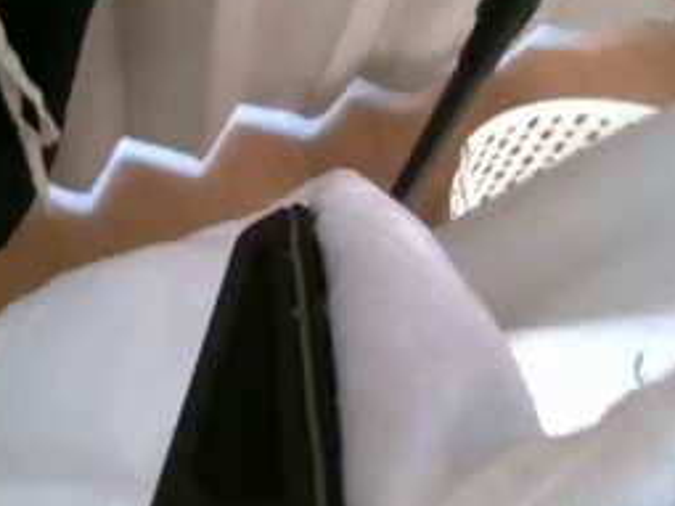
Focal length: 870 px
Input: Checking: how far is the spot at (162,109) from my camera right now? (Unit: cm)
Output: ~127.8 centimeters
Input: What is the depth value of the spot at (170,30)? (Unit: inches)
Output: ~43.9 inches
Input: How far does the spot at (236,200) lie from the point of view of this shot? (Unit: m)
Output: ~1.395 meters
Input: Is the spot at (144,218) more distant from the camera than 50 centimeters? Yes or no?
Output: yes
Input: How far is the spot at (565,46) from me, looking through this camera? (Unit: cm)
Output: ~168.1 centimeters
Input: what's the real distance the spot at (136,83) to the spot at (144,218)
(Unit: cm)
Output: ~22.6 centimeters
